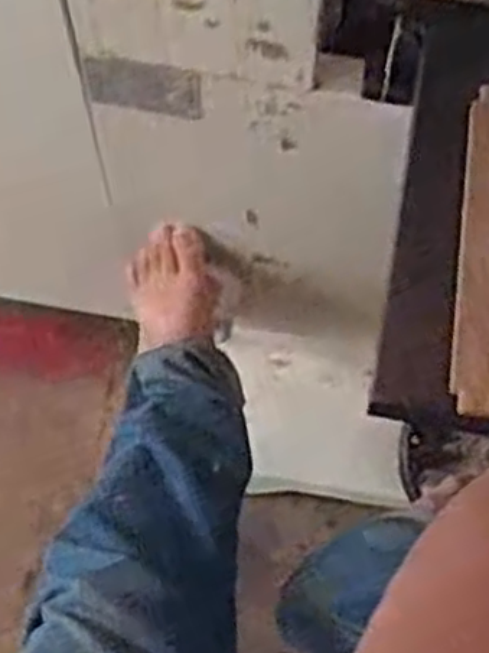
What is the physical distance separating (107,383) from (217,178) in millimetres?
493

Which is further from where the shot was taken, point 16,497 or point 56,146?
point 16,497

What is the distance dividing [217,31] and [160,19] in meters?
0.044

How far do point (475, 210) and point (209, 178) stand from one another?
1.237 ft

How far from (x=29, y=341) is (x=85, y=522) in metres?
0.616

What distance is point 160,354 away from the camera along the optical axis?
1052 millimetres

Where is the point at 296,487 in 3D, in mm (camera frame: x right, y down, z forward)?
(79, 244, 1428)

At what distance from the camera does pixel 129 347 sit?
1.351 m

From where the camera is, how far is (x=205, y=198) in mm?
998

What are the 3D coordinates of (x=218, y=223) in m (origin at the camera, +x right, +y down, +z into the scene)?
(-0.027, -0.107, 1.025)

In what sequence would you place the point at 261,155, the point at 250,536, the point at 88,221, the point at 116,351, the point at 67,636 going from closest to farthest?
the point at 67,636
the point at 261,155
the point at 88,221
the point at 116,351
the point at 250,536

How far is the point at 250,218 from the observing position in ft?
3.347

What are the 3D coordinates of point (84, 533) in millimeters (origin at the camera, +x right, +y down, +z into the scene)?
(-138, 177, 806)

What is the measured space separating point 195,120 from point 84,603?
1.445 feet

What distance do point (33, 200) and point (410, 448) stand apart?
0.458 metres

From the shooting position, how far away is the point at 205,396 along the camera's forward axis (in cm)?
104.1

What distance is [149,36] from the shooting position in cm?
78.6

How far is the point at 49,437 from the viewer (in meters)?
1.394

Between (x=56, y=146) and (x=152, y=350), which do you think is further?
(x=152, y=350)

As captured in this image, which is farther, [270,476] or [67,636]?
[270,476]

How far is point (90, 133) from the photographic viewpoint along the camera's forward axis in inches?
37.02

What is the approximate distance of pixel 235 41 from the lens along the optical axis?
0.774 metres

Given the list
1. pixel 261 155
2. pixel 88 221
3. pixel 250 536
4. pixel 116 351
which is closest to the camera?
pixel 261 155
